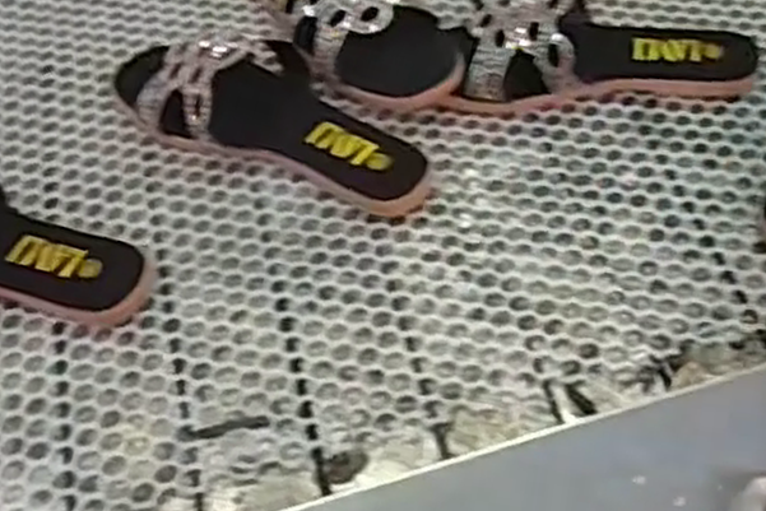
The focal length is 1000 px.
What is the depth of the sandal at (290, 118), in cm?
66.5
